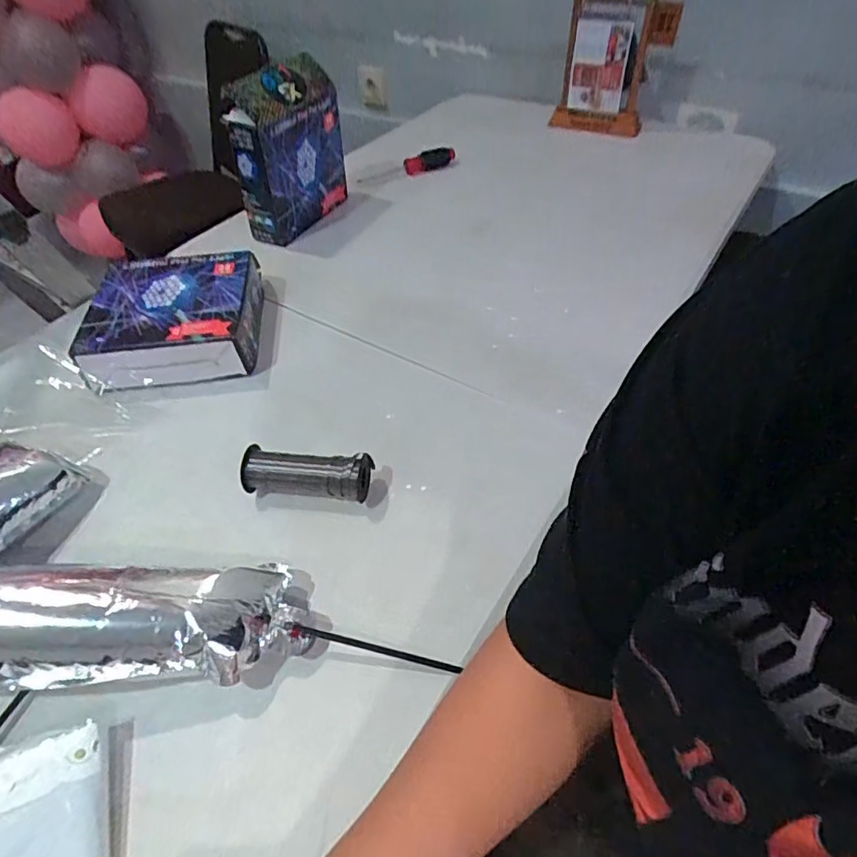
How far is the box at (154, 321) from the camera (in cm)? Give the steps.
Endpoints: (72, 340), (262, 320)
Real size: about 24.3 cm
Size in pixels = sqrt((262 - 72)^2 + (340 - 320)^2) = 191 px
Focal length: about 540 px
Depth = focal length * real size / size in pixels = 540 * 24.3 / 191 = 68.7 cm
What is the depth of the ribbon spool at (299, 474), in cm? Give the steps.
Endpoints: (240, 467), (370, 479)
Real size: about 13.0 cm
Size in pixels = sqrt((370 - 240)^2 + (479 - 467)^2) = 131 px
Depth = focal length * real size / size in pixels = 540 * 13.0 / 131 = 53.6 cm
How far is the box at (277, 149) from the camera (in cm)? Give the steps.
Endpoints: (269, 61), (313, 226)
Real size: about 25.9 cm
Size in pixels = sqrt((313 - 269)^2 + (226 - 61)^2) = 171 px
Depth = focal length * real size / size in pixels = 540 * 25.9 / 171 = 81.8 cm
